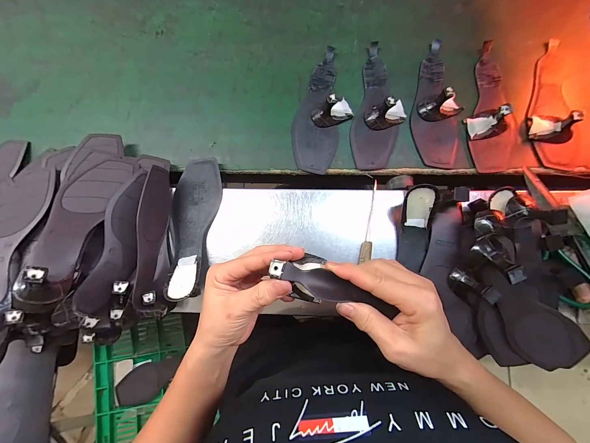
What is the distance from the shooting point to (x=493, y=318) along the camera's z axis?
34.5 centimetres

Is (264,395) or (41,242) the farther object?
(41,242)

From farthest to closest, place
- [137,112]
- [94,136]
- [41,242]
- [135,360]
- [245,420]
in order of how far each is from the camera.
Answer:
[135,360], [137,112], [94,136], [41,242], [245,420]

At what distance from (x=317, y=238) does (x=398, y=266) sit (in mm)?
160

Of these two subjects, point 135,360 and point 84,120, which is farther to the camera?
point 135,360

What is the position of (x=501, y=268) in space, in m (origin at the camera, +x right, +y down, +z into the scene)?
(0.248, 0.056, 0.302)

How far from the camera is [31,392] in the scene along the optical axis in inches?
20.19

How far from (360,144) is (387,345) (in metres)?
0.33

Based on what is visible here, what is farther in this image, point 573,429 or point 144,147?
point 573,429

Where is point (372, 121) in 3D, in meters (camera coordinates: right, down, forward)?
(0.134, -0.172, 0.433)

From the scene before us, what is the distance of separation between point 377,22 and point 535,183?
0.40 metres

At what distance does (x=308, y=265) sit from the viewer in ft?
0.85

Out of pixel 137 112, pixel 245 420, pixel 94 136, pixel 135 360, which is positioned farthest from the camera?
pixel 135 360

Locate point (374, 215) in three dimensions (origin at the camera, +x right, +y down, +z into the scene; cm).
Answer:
(12.6, -1.0, 39.7)

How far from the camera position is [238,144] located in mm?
448

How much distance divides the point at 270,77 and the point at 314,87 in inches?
3.32

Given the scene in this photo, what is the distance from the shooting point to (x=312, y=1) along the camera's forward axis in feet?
1.59

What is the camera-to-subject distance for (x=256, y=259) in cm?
24.3

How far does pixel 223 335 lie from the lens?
0.24m

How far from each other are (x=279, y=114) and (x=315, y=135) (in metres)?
0.08

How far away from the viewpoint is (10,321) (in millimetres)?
292

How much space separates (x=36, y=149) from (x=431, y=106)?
0.71 metres

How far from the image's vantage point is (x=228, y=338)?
0.25 m
